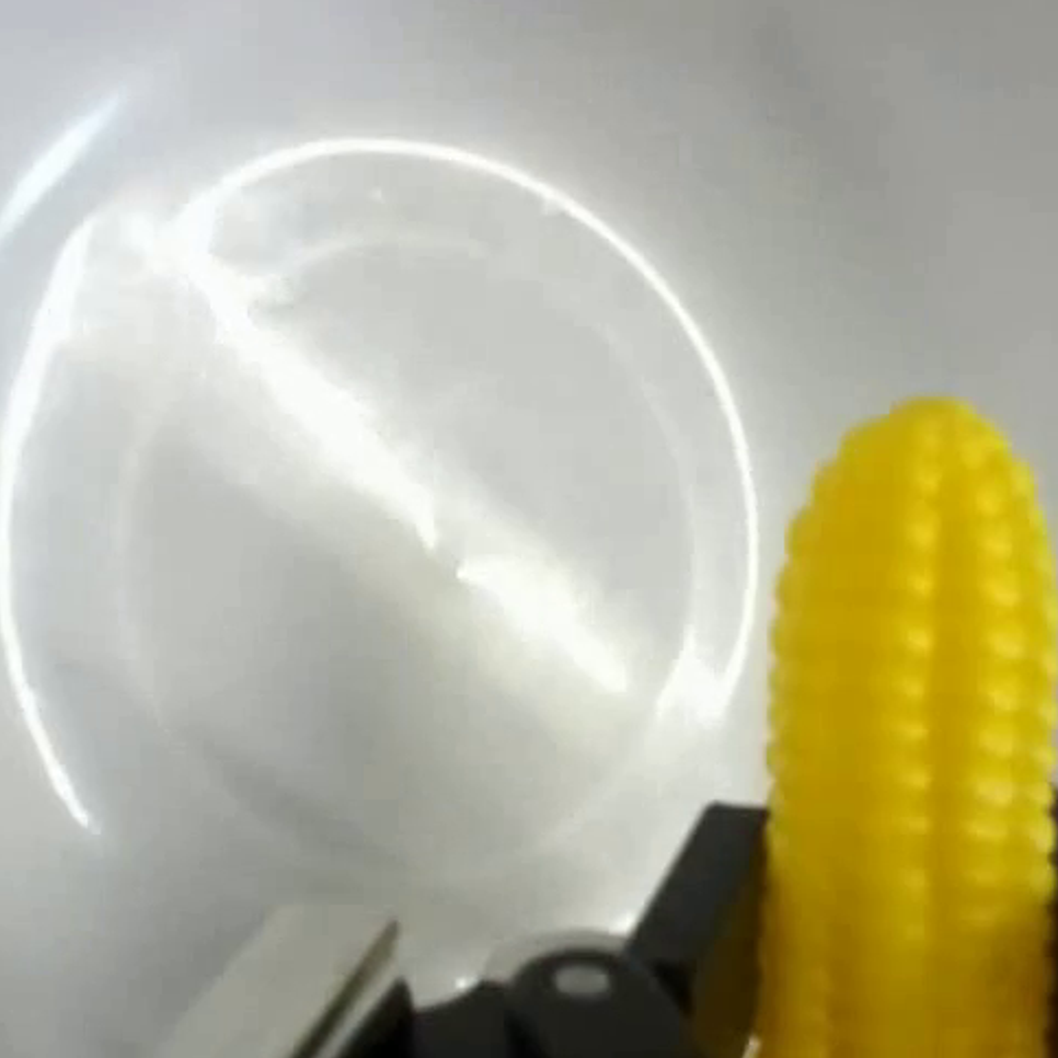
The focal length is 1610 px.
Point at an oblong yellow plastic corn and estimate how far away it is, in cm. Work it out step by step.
Position in the image: (916, 594)
Opposite edges: (769, 815), (1052, 825)
Span in the image = √((1052 − 769)² + (825 − 815)²) = 283 px
Physical span ≈ 2.6 cm
Distance from the camera = focal length × physical span ÷ span in the image = 1610 × 2.6 ÷ 283 = 14.8 cm
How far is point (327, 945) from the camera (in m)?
0.129
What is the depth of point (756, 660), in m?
0.222
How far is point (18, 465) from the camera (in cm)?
17.0
